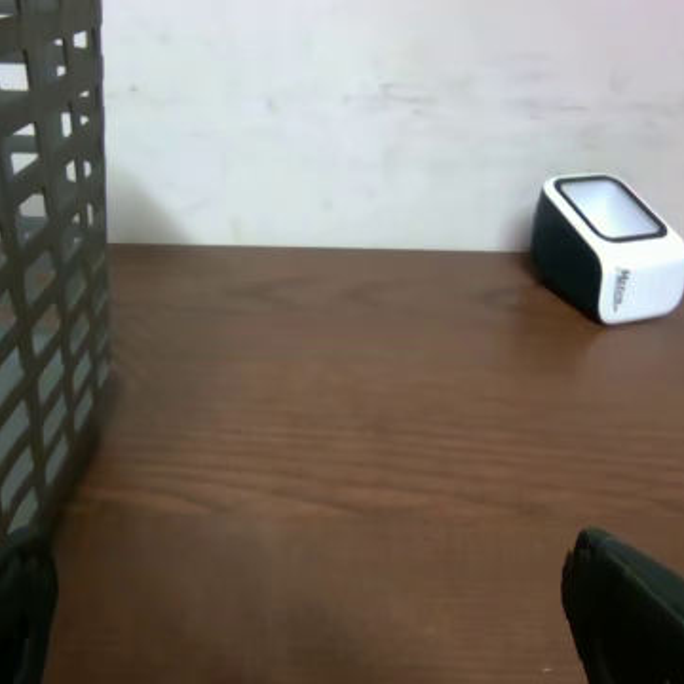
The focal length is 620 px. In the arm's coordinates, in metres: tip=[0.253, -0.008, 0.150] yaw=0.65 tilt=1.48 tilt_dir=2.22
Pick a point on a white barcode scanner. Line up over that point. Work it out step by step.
White barcode scanner: pixel (608, 253)
Going straight down, the gripper lands: below the image
Offset right in the image ≈ 0.232 m
Offset up in the image ≈ 0.370 m
Image right, in the arm's axes = (cos(yaw), sin(yaw)) = (cos(0.65), sin(0.65)) = (0.796, 0.605)
Image up, in the arm's axes = (-sin(yaw), cos(yaw)) = (-0.605, 0.796)
Move = offset right · image right + offset up · image up = 0.232 · (0.796, 0.605) + 0.370 · (-0.605, 0.796) = (-0.039, 0.435) m
Target = tip + move = (0.253, -0.008) + (-0.039, 0.435) = (0.214, 0.427) m
Distance to move = √((-0.039)² + 0.435²) = 0.437 m
Lined up already (within 0.02 m)? 0.437 ≥ 0.02, so no
